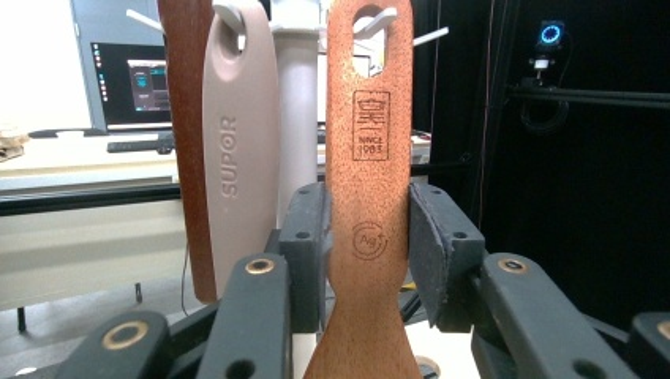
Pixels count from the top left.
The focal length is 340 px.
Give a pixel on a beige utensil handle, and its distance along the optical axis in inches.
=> column 237, row 158, 3.9 inches
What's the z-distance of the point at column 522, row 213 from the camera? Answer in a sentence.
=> The estimated depth of the point at column 522, row 213 from the camera is 53.3 inches.
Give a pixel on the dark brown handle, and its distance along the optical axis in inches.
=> column 185, row 119, 4.6 inches
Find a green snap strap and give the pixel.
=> The camera can't see the green snap strap from here.
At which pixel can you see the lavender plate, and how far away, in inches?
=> I can't see the lavender plate here.
